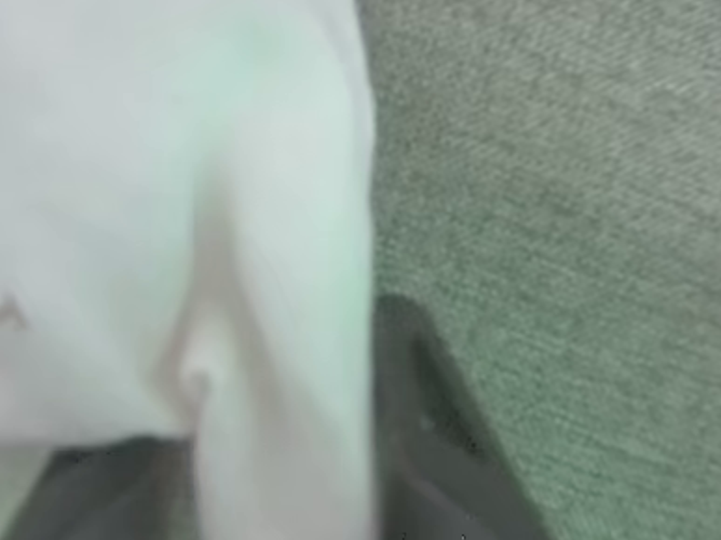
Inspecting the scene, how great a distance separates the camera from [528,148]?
0.116 m

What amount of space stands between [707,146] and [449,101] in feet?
0.108

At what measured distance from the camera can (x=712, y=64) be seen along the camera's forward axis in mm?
120

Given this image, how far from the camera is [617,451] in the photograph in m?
0.122

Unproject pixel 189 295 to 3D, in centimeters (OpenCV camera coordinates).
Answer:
(-1.4, 0.2, 7.6)

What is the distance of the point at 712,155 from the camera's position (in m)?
0.120

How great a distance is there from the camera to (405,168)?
114 millimetres

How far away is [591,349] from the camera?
0.120 metres

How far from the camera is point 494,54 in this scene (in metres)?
0.115

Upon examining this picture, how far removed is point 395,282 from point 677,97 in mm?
42

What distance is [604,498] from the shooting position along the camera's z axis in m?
0.122

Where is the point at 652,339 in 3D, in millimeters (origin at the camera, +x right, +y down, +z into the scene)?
(36, 8, 121)

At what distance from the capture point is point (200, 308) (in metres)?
0.076

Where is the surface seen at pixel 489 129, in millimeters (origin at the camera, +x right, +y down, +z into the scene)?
(16, -17, 115)

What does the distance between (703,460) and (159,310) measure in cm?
7.8

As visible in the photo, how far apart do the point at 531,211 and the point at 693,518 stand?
0.044m

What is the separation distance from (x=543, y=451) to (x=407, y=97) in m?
0.047
